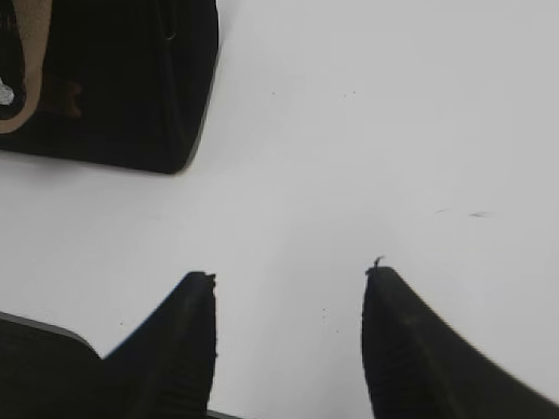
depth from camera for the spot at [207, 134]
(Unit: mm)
approximately 418 mm
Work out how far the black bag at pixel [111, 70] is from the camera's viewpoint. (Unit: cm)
approximately 33.6 cm
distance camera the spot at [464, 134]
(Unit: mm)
approximately 431 mm
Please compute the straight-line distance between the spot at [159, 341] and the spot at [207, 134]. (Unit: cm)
approximately 34.3 cm
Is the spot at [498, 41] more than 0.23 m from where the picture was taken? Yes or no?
yes
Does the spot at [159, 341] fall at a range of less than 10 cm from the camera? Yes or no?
yes
